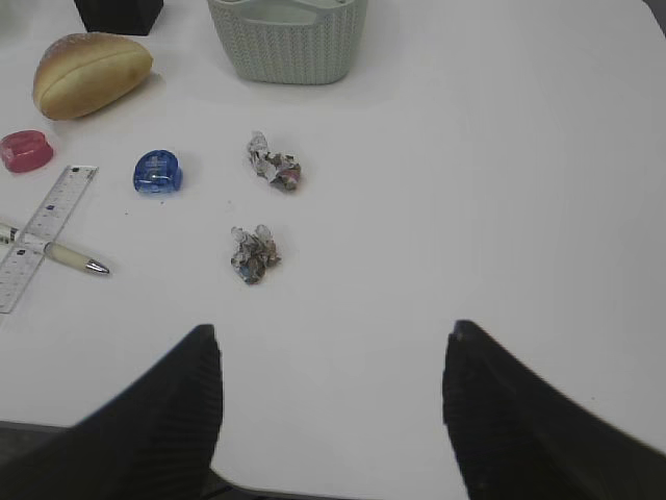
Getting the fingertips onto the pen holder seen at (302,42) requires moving 1.8 cm to the left, 3.5 cm up and 41.2 cm forward.
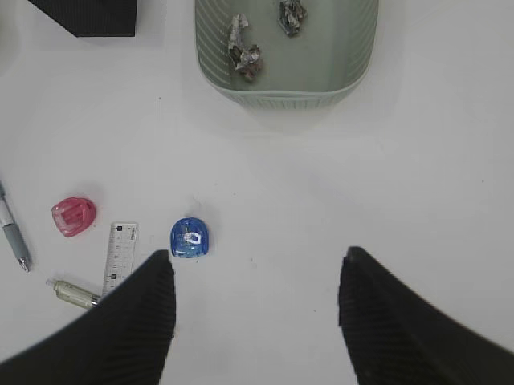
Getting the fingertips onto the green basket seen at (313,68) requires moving 6.8 cm to the right, 0.6 cm up and 32.4 cm forward.
